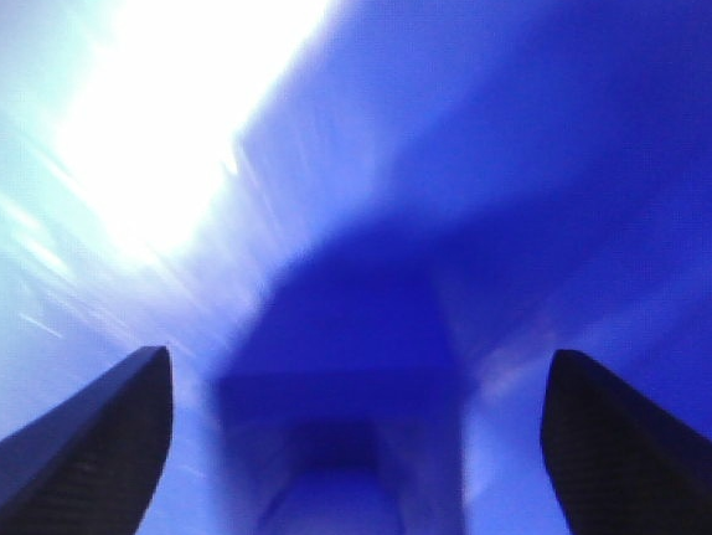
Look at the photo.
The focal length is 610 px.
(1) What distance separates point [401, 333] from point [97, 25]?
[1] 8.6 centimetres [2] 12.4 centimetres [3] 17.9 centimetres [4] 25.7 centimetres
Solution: [1]
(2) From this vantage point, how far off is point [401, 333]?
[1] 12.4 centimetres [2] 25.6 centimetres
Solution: [1]
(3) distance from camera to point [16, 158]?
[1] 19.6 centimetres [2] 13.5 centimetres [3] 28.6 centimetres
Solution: [2]
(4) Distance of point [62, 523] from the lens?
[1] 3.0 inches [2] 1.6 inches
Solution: [1]
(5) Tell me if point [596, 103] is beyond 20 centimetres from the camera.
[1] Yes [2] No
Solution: [2]
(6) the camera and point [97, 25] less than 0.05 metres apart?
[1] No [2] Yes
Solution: [1]
